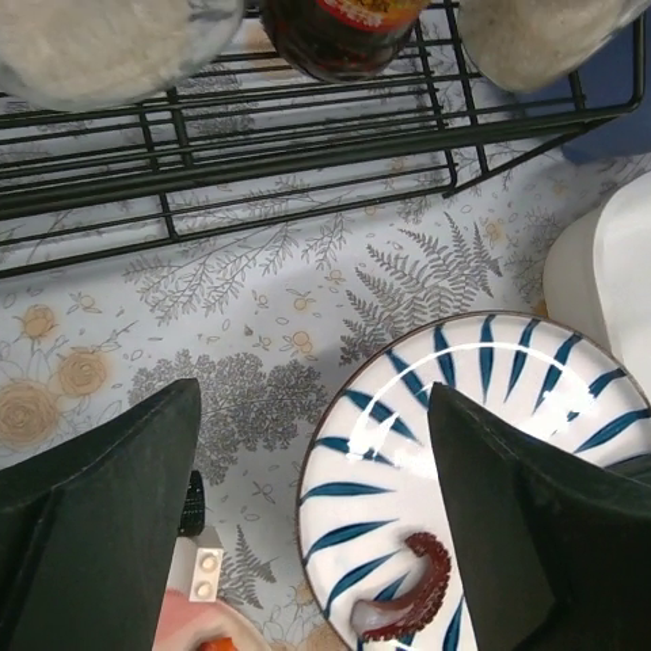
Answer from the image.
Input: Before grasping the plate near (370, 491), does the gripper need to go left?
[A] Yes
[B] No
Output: B
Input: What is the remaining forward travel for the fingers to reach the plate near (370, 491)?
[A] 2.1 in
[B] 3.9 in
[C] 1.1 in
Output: C
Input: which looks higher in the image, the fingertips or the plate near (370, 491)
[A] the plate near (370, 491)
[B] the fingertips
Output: B
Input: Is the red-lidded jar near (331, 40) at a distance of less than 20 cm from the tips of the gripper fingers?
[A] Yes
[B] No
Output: A
